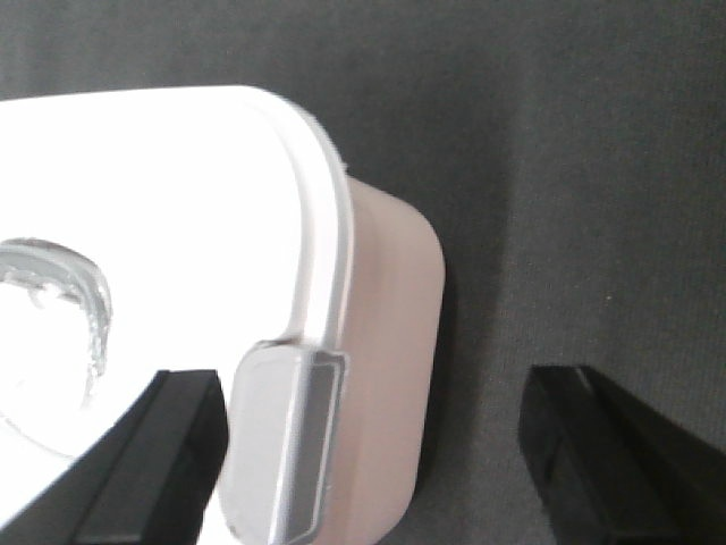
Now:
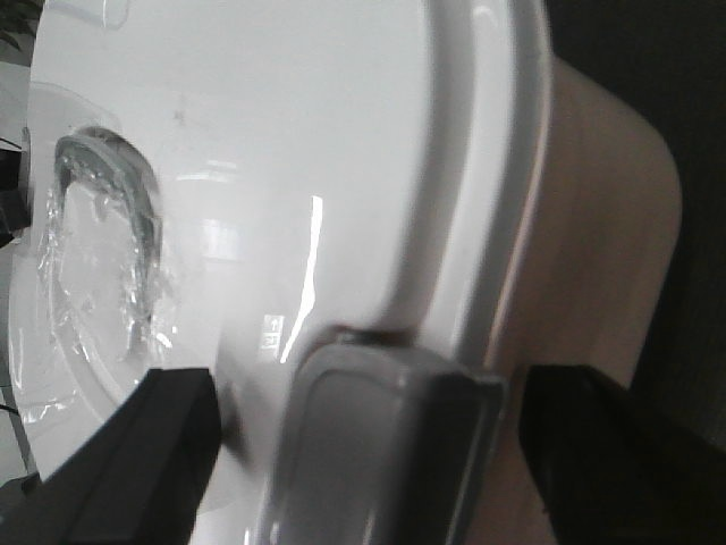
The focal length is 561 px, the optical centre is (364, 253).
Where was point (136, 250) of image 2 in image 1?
[94, 324]
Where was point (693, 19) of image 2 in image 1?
[437, 151]
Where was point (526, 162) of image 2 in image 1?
[345, 248]
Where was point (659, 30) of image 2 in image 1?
[420, 156]
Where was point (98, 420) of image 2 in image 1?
[48, 465]
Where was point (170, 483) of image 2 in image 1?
on the gripper
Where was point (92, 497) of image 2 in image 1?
on the gripper
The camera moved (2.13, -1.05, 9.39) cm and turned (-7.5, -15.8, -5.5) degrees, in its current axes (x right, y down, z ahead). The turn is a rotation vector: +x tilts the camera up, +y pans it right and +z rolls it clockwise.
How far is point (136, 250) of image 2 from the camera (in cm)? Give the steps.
Match in image 1: (94, 324)
Lens distortion: small
With the camera's turn undone = (94, 324) rotated by (7.5, 15.8, 5.5) degrees = (265, 230)
Disparity in x = 265 − 136 = 129 px
Pixels from centre = 265 − 364 = -99 px
Depth = (focal length × move right − pixels from centre × move ahead) / disparity = (561 × 2.13 − (-99) × 9.39) / 129 = (1194.93 − (-929.61)) / 129 = 2124.54 / 129 = 16.5 cm
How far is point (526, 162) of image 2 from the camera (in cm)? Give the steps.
Match in image 1: (345, 248)
Lens distortion: small
With the camera's turn undone = (345, 248) rotated by (7.5, 15.8, 5.5) degrees = (507, 178)
Disparity in x = 507 − 526 = -19 px
Pixels from centre = 507 − 364 = 143 px
Depth = (focal length × move right − pixels from centre × move ahead) / disparity = (561 × 2.13 − 143 × 9.39) / (-19) = (1194.93 − 1342.77) / (-19) = -147.84 / (-19) = 7.8 cm
